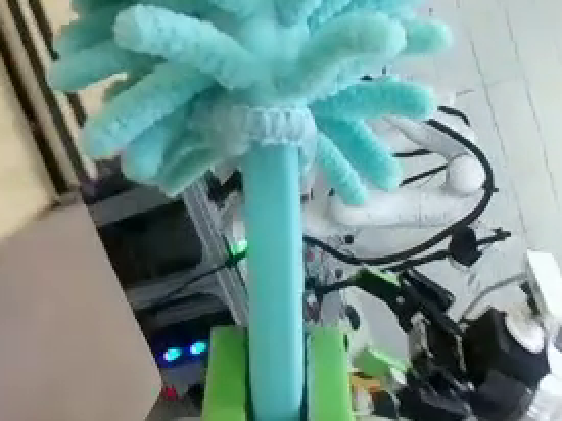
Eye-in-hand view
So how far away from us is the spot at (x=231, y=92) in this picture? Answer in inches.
4.9
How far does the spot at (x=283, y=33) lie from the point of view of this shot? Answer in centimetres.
12.0
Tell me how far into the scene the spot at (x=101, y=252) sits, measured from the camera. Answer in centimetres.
104.1
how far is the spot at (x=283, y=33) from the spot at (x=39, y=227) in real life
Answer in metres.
0.849
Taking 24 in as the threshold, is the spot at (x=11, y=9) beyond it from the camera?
No.
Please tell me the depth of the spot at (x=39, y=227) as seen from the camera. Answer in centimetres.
91.0
